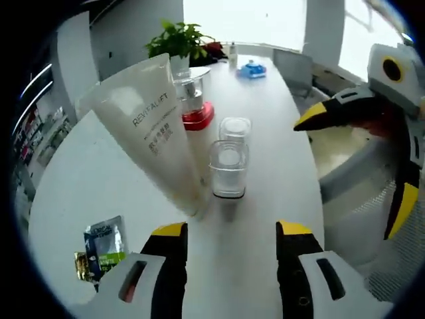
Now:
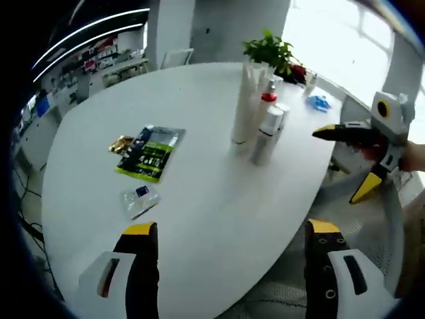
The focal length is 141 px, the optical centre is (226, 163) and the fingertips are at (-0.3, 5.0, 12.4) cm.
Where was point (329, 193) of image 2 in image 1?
[331, 189]
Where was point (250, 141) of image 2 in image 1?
[205, 189]
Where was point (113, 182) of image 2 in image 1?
out of view
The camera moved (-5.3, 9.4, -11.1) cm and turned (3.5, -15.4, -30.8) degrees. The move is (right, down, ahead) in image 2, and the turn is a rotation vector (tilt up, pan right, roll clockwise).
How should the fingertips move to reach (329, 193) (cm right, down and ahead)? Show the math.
Match in image 1: (331, 189)
Lens distortion: too large to triangulate
Depth by eye ≈ 24.1 cm
Right of the camera ≈ 22.4 cm
Down from the camera ≈ 6.3 cm
Offset = (right, down, depth) - fingertips = (22.4, 6.3, 24.1) - (-0.3, 5.0, 12.4) = (22.7, 1.3, 11.7) cm
Is that point where the fingertips would close? no
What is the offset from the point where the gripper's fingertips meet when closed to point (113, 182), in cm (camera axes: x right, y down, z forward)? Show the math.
Match in image 1: out of view, so can't triangulate
Depth by eye ≈ 21.3 cm
Right of the camera ≈ -22.7 cm
Down from the camera ≈ 3.7 cm
Offset = (right, down, depth) - fingertips = (-22.7, 3.7, 21.3) - (-0.3, 5.0, 12.4) = (-22.4, -1.3, 8.9) cm
Is that point where the fingertips would close? no
